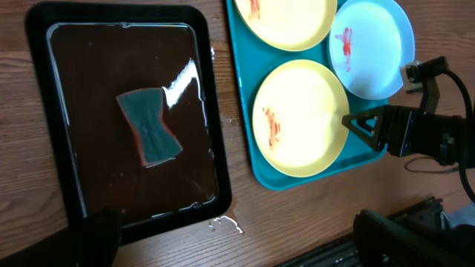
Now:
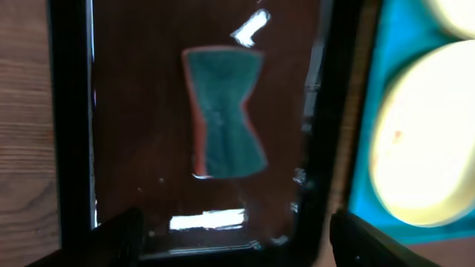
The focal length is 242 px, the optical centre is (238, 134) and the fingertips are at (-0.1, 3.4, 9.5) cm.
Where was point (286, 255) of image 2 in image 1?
[216, 206]
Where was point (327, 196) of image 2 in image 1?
[226, 162]
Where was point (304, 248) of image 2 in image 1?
[225, 200]
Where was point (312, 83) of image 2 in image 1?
[200, 97]
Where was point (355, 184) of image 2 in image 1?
[250, 153]
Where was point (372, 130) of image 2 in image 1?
[249, 118]
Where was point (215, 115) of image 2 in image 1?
[143, 127]
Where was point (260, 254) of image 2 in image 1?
[200, 210]
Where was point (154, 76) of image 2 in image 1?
[103, 114]
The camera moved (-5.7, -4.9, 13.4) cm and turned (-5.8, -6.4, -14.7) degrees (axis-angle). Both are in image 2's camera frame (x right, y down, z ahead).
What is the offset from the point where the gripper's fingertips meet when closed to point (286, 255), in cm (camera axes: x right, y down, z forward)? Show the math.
Match in image 1: (216, 206)
Lens distortion: small
With the camera's turn undone = (216, 206) rotated by (5.8, 6.4, 14.7) degrees = (229, 176)
Disparity in y = 176 - 255 = -79 px
Pixels from centre = 176 - 134 = 42 px
Depth = (focal length · move down - pixels from centre · move ahead) / disparity = (242 · (-4.9) - 42 · 13.4) / (-79) = (-1185.8 - 562.8) / (-79) = -1748.6 / (-79) = 22.1 cm
Right of the camera = (x - centre x) · depth / focal length = (286 - 238) · 22.1 / 242 = 4.4 cm
Down from the camera = (y - centre y) · depth / focal length = (255 - 134) · 22.1 / 242 = 11.1 cm
Offset = (right, down, depth) - fingertips = (4.4, 11.1, 22.1) - (-0.1, 3.4, 9.5) = (4.5, 7.7, 12.6) cm
If I closed now, would that point be between the fingertips? no
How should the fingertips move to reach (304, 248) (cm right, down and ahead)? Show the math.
Match in image 1: (225, 200)
Lens distortion: small
With the camera's turn undone = (225, 200) rotated by (5.8, 6.4, 14.7) degrees = (239, 172)
Disparity in y = 172 - 248 = -76 px
Pixels from centre = 172 - 134 = 38 px
Depth = (focal length · move down - pixels from centre · move ahead) / disparity = (242 · (-4.9) - 38 · 13.4) / (-76) = (-1185.8 - 509.2) / (-76) = -1695 / (-76) = 22.3 cm
Right of the camera = (x - centre x) · depth / focal length = (304 - 238) · 22.3 / 242 = 6.1 cm
Down from the camera = (y - centre y) · depth / focal length = (248 - 134) · 22.3 / 242 = 10.5 cm
Offset = (right, down, depth) - fingertips = (6.1, 10.5, 22.3) - (-0.1, 3.4, 9.5) = (6.2, 7.1, 12.8) cm
If I closed now, would that point be between the fingertips? no
